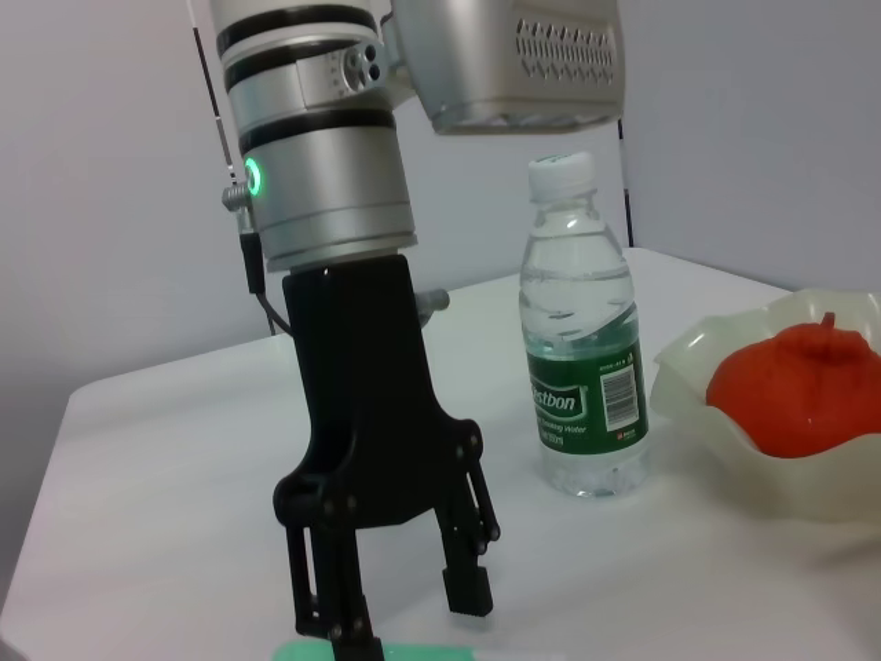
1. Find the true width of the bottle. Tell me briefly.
About 5.8 centimetres, judging by the image.
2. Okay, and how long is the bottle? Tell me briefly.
About 17.8 centimetres.
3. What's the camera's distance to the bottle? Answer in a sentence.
It's about 41.4 centimetres away.
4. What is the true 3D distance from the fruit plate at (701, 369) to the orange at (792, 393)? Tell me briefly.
~7.2 centimetres
